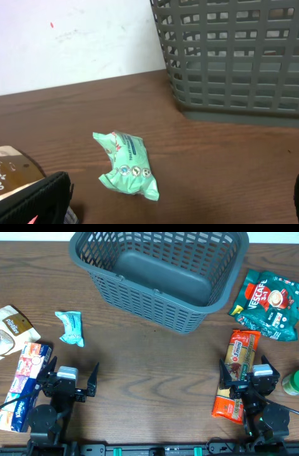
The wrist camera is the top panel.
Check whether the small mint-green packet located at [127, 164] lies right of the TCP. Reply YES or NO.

NO

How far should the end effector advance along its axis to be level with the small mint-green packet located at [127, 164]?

13.6 centimetres

